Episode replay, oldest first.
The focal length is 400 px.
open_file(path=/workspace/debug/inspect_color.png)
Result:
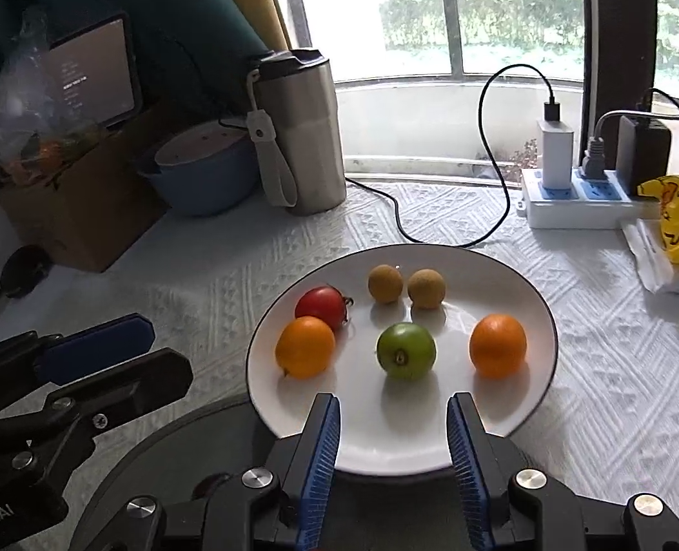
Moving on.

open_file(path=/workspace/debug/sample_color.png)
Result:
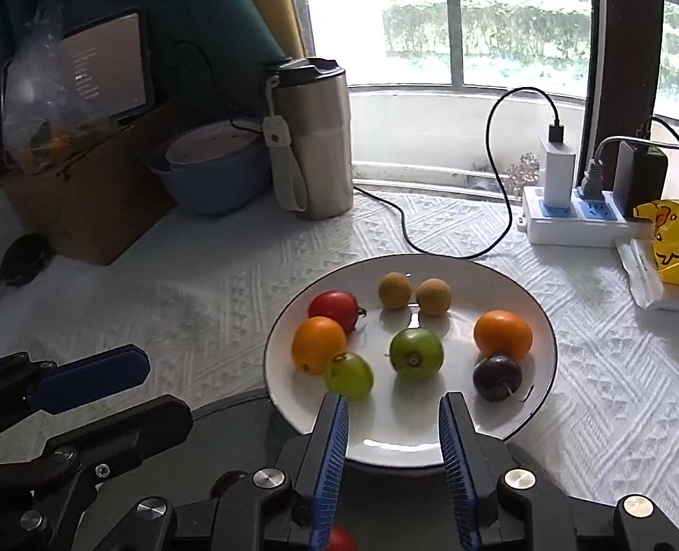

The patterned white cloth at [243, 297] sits 34.1 cm from the camera.
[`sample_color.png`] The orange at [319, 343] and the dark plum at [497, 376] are 10.6 cm apart.
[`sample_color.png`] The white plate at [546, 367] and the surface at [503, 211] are 22.7 cm apart.
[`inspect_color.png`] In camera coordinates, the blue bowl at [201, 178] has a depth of 40.4 cm.
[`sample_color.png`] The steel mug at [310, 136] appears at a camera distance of 36.0 cm.
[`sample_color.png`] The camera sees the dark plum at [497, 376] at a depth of 20.0 cm.
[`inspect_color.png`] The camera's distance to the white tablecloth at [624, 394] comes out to 17.6 cm.
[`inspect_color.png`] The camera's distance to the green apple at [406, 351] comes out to 20.3 cm.
